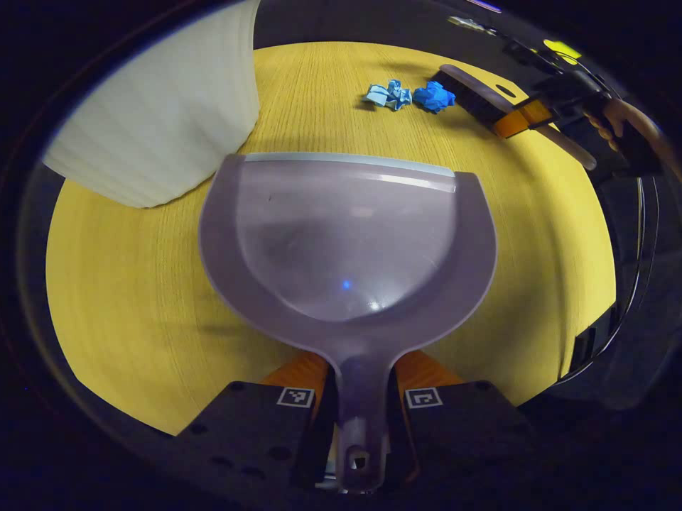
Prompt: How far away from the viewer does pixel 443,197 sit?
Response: About 16.5 cm from the camera.

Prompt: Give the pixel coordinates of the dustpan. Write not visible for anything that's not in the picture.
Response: 346,240

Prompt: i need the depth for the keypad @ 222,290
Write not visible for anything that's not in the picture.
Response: not visible

